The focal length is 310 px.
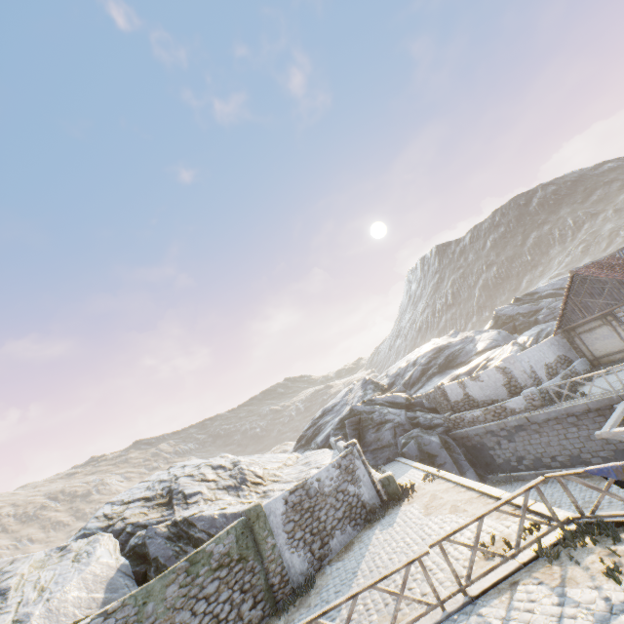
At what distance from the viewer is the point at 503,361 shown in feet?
63.6

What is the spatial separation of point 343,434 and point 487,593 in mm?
20093

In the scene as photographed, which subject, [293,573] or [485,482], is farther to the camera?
[485,482]

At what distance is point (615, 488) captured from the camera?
1370 centimetres

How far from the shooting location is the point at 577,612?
5570 mm

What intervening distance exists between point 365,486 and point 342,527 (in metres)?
2.22

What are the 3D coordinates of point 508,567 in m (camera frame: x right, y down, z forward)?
(4.59, 5.99, 7.30)

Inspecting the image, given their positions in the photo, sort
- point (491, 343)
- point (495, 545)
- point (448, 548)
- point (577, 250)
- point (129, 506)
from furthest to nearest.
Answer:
1. point (577, 250)
2. point (491, 343)
3. point (129, 506)
4. point (448, 548)
5. point (495, 545)

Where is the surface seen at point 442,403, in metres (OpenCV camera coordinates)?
(9.93, 6.96, 23.81)

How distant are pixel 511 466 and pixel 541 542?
13651 millimetres

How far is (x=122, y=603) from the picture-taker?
28.7ft

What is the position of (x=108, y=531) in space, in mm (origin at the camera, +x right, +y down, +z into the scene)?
(-9865, 10669, 15141)

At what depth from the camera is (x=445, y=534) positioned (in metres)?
7.50

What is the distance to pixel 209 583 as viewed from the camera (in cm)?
995

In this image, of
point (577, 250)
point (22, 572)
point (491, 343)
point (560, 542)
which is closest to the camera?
point (560, 542)

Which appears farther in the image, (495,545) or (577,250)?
(577,250)

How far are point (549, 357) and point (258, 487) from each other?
19.9m

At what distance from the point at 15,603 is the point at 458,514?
566 inches

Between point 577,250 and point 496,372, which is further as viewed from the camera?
point 577,250

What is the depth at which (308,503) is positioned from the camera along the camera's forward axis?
13.0m

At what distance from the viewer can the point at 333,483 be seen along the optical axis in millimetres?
14047

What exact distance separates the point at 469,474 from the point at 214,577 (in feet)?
54.4

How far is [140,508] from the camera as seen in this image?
17125mm
